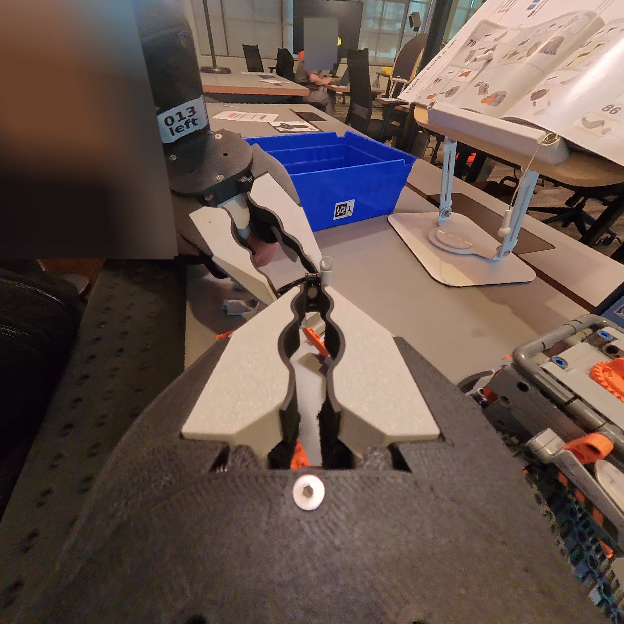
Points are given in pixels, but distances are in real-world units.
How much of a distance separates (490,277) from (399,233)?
0.160 meters

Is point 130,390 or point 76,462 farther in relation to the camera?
point 130,390

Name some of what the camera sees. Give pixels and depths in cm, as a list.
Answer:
- blue bin (337, 175): 39.9 cm
- grey connector (326, 270): 14.1 cm
- open manual (520, 65): 30.9 cm

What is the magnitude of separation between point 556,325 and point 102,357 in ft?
1.648

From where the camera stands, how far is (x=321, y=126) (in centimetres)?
117.7

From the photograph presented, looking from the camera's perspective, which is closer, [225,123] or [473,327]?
[473,327]

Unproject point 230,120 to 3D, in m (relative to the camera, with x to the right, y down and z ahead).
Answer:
(-0.367, -0.866, 1.181)

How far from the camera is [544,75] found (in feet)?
0.973

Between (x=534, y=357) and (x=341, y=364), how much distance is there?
0.128m

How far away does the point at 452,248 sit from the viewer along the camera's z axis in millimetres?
429

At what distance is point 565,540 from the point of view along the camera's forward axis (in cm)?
12.7

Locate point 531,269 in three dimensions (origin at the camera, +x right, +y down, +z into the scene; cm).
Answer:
(33.9, -6.5, 40.4)

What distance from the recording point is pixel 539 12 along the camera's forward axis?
13.26 inches

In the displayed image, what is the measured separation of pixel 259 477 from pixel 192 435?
22 millimetres

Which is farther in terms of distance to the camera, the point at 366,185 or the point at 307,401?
the point at 366,185

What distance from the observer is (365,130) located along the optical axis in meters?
2.379

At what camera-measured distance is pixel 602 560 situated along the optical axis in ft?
0.425

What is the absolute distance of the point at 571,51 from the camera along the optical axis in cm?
28.7
